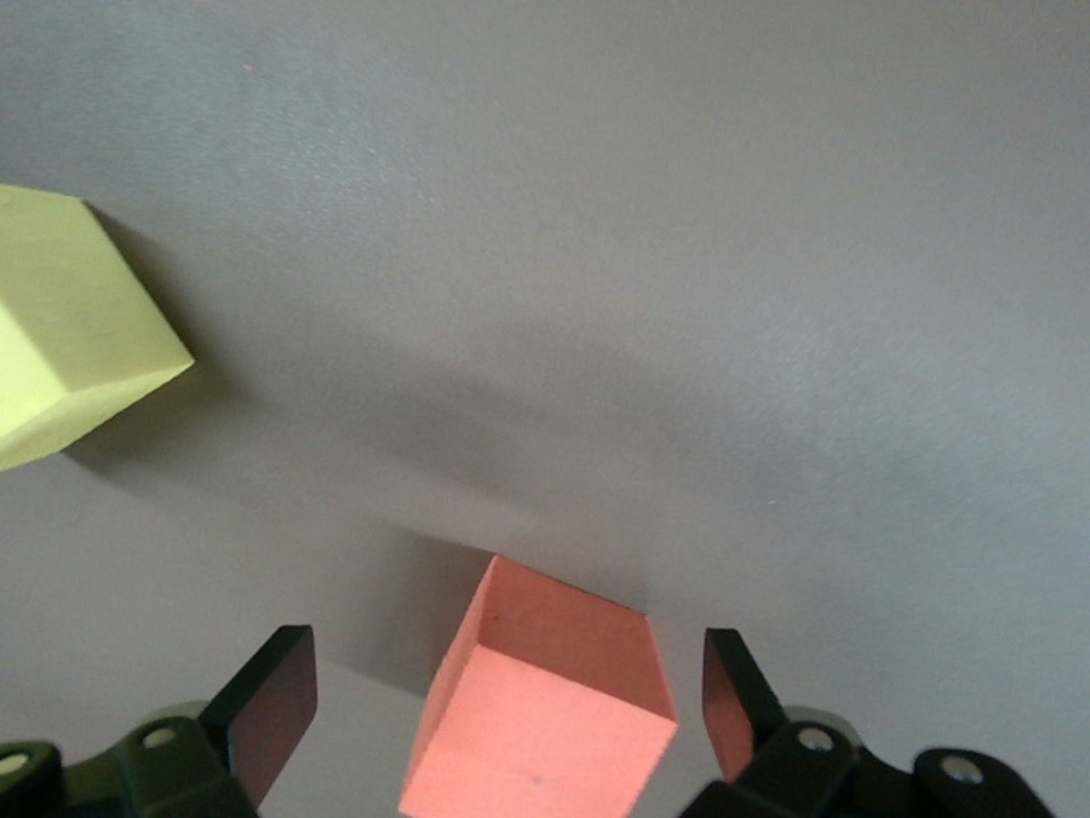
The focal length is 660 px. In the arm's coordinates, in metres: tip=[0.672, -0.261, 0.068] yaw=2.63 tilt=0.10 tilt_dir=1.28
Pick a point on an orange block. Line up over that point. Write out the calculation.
Orange block: at (545, 708)
Spot straight below the gripper: (515, 578)
Offset right in the image ≈ 0.009 m
Offset up in the image ≈ -0.022 m
Image right, in the arm's axes = (cos(yaw), sin(yaw)) = (cos(2.63), sin(2.63)) = (-0.872, 0.490)
Image up, in the arm's axes = (-sin(yaw), cos(yaw)) = (-0.490, -0.872)
Move = offset right × image right + offset up × image up = 0.009 × (-0.872, 0.490) + (-0.022) × (-0.490, -0.872) = (0.003, 0.024) m
New position = tip + move = (0.672, -0.261) + (0.003, 0.024) = (0.675, -0.237) m
Length of the move = √(0.003² + 0.024²) = 0.024 m
Already lined up (within 0.02 m)? 0.024 ≥ 0.02, so no
